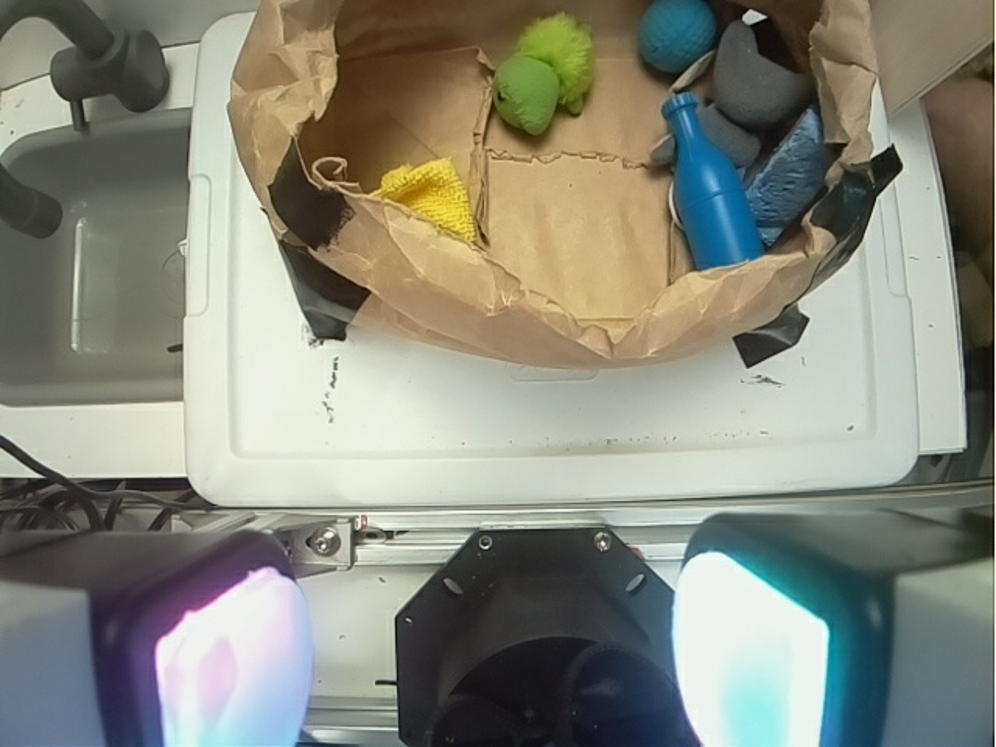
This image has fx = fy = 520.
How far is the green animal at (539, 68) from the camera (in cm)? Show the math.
Physical size ~ 4.3 cm
Endpoints: (515, 51), (582, 100)
Apparent size = sqrt((582 - 515)**2 + (100 - 51)**2) = 83 px
Distance = focal length * physical size / apparent size = 520 * 4.3 / 83 = 26.9 cm
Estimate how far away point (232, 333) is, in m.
0.282
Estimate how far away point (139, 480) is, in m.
0.293
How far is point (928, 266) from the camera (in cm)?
28.0
